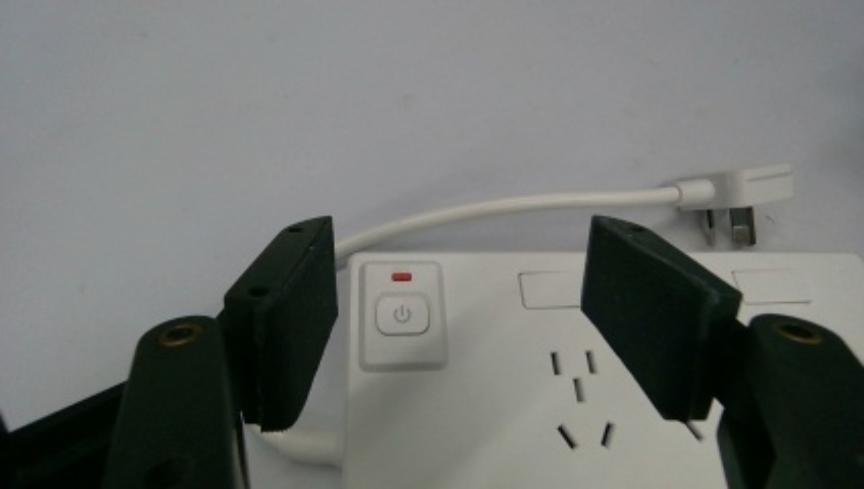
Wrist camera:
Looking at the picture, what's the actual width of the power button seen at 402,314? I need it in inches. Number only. 0.7
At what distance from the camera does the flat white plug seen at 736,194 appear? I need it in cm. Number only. 18.4
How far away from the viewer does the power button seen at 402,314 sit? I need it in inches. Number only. 5.8
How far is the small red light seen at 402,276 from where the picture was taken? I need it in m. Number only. 0.153
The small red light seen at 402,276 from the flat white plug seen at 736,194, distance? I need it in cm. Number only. 14.5
